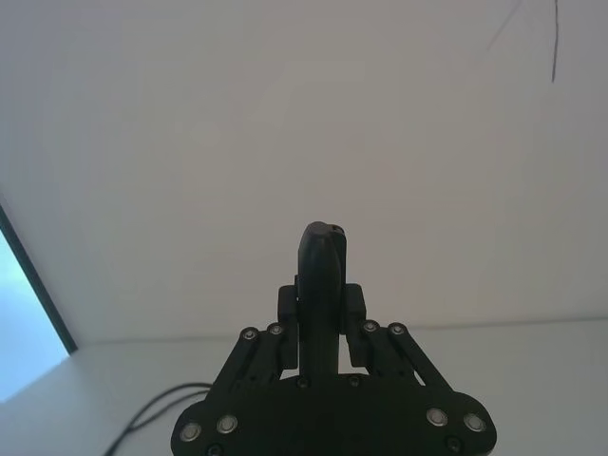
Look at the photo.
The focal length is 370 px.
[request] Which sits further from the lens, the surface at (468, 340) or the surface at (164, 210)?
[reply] When the surface at (164, 210) and the surface at (468, 340) are compared by camera distance, the farther is the surface at (164, 210).
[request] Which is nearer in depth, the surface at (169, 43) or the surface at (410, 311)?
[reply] Of the surface at (169, 43) and the surface at (410, 311), the shallower in depth is the surface at (169, 43).
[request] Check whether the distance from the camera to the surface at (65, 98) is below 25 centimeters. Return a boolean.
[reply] False
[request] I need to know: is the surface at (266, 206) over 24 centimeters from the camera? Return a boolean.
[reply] True
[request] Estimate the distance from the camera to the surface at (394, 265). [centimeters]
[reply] From the look of it, the surface at (394, 265) is 56.6 centimeters from the camera.
